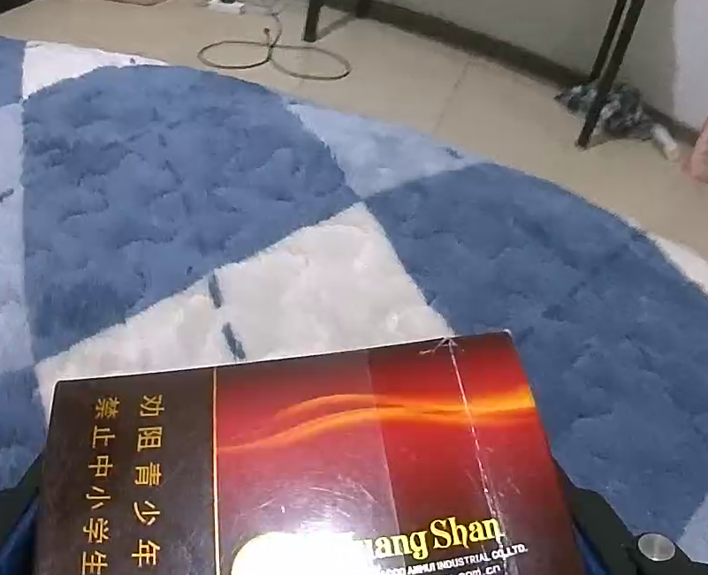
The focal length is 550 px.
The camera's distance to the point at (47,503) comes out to 7.4 cm.
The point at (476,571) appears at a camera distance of 7.1 cm.
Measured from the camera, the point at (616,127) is 142.7 cm away.
